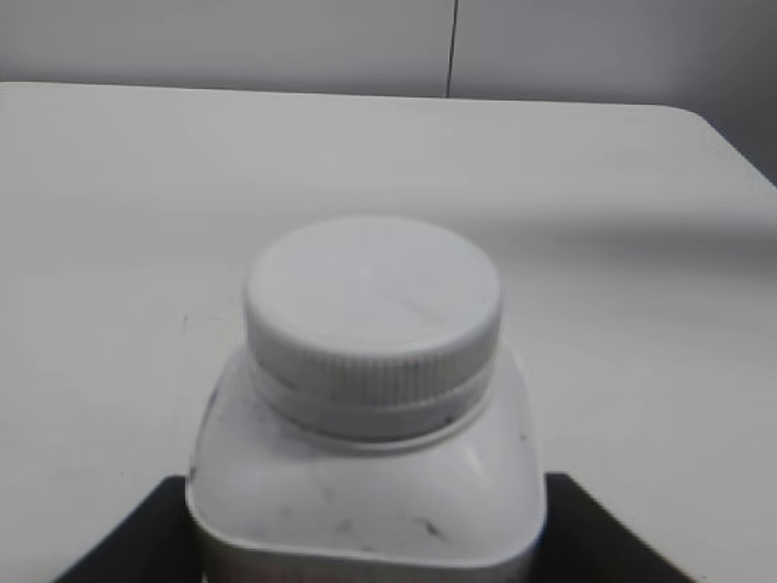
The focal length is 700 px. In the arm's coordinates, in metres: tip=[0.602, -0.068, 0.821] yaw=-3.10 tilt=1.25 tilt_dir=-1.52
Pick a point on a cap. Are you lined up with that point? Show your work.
Cap: at (374, 323)
Spot straight below the gripper: (362, 507)
Error right in the picture ≈ 0.002 m
Error up in the picture ≈ -0.002 m
Picture right, in the arm's axes = (cos(yaw), sin(yaw)) = (cos(-3.10), sin(-3.10)) = (-0.999, -0.042)
Picture up, in the arm's axes = (-sin(yaw), cos(yaw)) = (0.042, -0.999)
Move = error right · picture right + error up · picture up = 0.002 · (-0.999, -0.042) + (-0.002) · (0.042, -0.999) = (-0.002, 0.002) m
New position = tip + move = (0.602, -0.068) + (-0.002, 0.002) = (0.600, -0.066) m
Length of the move = √((-0.002)² + 0.002²) = 0.003 m
Lined up (within 0.02 m)? 0.003 < 0.02, so yes
